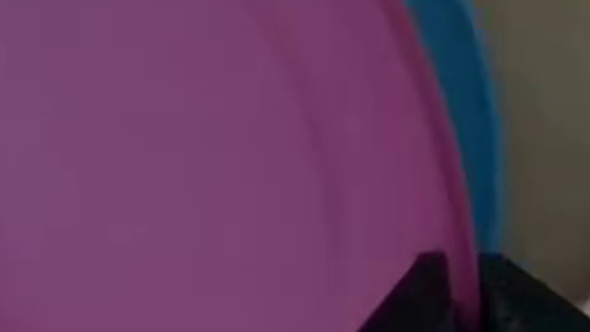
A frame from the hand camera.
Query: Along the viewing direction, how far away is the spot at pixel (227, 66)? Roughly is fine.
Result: 5 inches
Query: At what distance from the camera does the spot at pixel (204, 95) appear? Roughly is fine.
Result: 5 inches
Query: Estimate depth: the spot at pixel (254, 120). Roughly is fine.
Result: 5 inches
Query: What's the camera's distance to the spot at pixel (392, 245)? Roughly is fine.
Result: 5 inches
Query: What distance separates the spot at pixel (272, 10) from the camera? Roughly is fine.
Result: 5 inches
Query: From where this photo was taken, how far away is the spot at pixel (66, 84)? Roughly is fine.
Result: 5 inches
